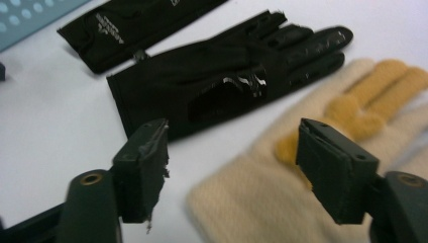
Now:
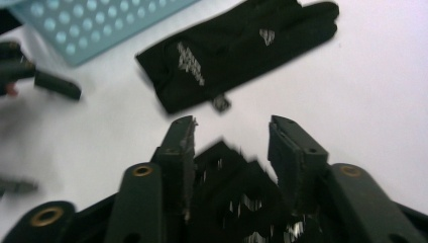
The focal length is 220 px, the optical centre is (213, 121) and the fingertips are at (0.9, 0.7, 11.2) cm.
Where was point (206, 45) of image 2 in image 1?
[121, 11]
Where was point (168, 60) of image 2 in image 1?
[88, 27]
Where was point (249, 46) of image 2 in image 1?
[159, 8]
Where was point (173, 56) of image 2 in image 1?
[92, 24]
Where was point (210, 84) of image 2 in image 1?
[129, 43]
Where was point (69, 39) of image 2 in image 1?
out of view
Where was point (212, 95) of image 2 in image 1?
[133, 51]
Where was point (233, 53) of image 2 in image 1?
[146, 15]
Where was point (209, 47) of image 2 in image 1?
[124, 13]
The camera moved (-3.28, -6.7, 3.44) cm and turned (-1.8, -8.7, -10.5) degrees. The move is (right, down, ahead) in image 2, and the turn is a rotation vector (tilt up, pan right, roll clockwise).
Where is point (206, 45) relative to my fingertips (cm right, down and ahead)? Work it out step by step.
Same point in image 1: (121, 11)
Lens distortion: small
Corrected for the turn = (121, 11) rotated by (1.8, 8.7, 10.5) degrees = (178, -4)
Shift in y = -4 - 45 = -49 px
Pixels from centre = -4 - 121 = -125 px
Depth = (focal length * move down - pixels from centre * move ahead) / shift = (220 * (-6.7) - (-125) * 3.44) / (-49) = (-1474 - (-430)) / (-49) = -1044 / (-49) = 21.3 cm
Right of the camera = (x - centre x) * depth / focal length = (206 - 213) * 21.3 / 220 = -0.7 cm
Down from the camera = (y - centre y) * depth / focal length = (45 - 121) * 21.3 / 220 = -7.4 cm
From the fingertips = (right, down, depth) - fingertips = (-0.7, -7.4, 21.3) - (0.9, 0.7, 11.2) = (-1.6, -8.1, 10.1) cm
Between the fingers? no
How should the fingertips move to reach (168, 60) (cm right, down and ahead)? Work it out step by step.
Same point in image 1: (88, 27)
Lens distortion: small
Corrected for the turn = (88, 27) rotated by (1.8, 8.7, 10.5) degrees = (146, 8)
Shift in y = 8 - 60 = -52 px
Pixels from centre = 8 - 121 = -113 px
Depth = (focal length * move down - pixels from centre * move ahead) / shift = (220 * (-6.7) - (-113) * 3.44) / (-52) = (-1474 - (-388.72)) / (-52) = -1085.28 / (-52) = 20.9 cm
Right of the camera = (x - centre x) * depth / focal length = (168 - 213) * 20.9 / 220 = -4.3 cm
Down from the camera = (y - centre y) * depth / focal length = (60 - 121) * 20.9 / 220 = -5.8 cm
From the fingertips = (right, down, depth) - fingertips = (-4.3, -5.8, 20.9) - (0.9, 0.7, 11.2) = (-5.2, -6.5, 9.7) cm
Between the fingers? no
